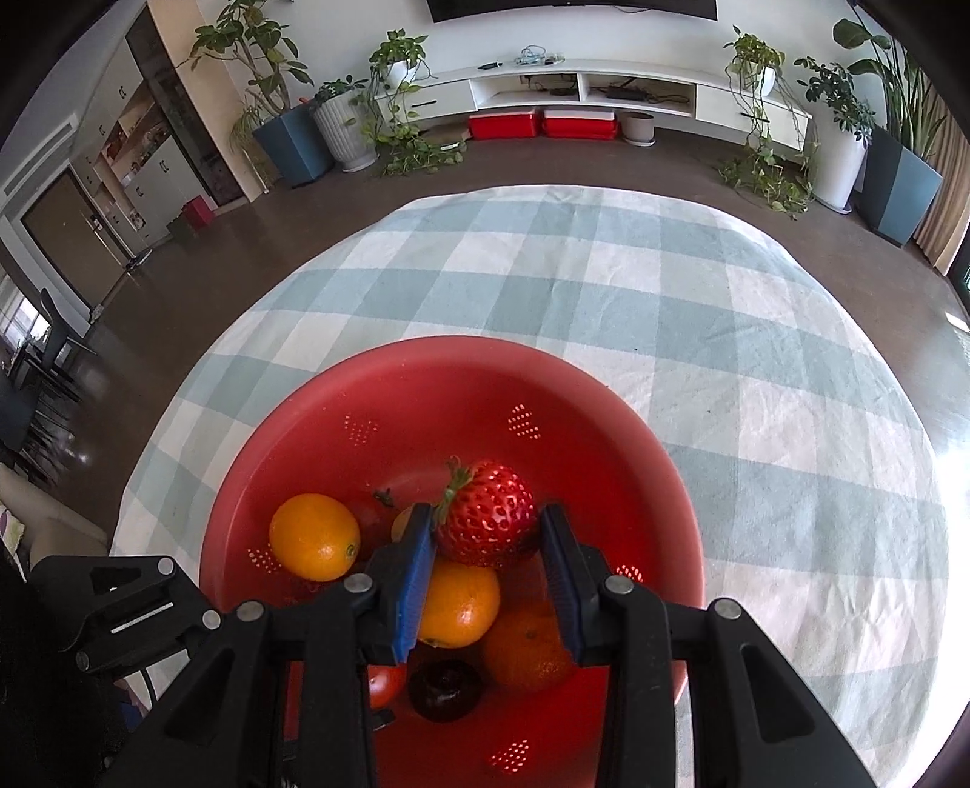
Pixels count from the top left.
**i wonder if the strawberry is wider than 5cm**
no

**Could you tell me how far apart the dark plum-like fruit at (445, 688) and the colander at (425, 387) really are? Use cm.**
about 12.5cm

